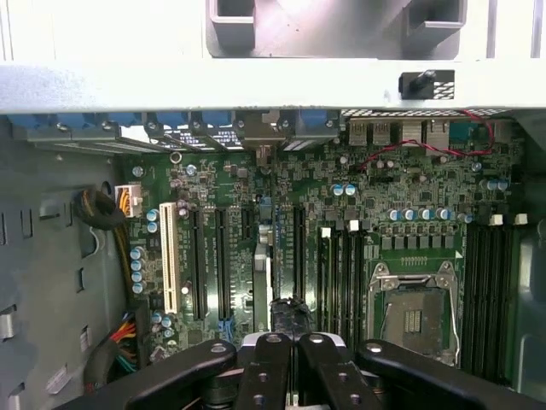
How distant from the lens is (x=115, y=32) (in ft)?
0.875

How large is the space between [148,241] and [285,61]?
0.648 ft

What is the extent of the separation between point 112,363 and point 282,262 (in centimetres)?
13.8

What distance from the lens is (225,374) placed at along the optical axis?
9.4 centimetres

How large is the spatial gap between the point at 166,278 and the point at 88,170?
97mm

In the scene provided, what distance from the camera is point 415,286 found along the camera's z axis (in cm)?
27.6

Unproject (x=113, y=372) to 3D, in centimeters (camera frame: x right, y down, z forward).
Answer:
(-11.2, 11.6, 23.5)

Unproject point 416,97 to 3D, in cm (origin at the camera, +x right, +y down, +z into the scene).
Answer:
(5.0, -3.9, 11.6)

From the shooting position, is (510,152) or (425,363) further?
(510,152)

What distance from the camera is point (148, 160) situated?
260 millimetres

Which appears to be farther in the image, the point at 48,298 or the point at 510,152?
the point at 510,152

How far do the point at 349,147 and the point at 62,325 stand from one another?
226mm

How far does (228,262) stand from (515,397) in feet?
0.703

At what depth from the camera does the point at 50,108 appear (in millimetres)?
111

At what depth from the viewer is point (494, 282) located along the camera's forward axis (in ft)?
0.912

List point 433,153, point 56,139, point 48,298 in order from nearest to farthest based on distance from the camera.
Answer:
point 56,139, point 48,298, point 433,153

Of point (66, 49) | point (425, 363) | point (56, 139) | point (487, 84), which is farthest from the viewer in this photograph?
point (66, 49)

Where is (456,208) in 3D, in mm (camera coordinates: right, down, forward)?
(151, 0, 273)

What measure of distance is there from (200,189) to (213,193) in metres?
0.011

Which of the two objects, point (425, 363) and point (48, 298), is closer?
point (425, 363)

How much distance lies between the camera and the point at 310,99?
0.114m

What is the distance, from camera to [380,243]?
0.273m

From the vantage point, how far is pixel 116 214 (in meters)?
0.220
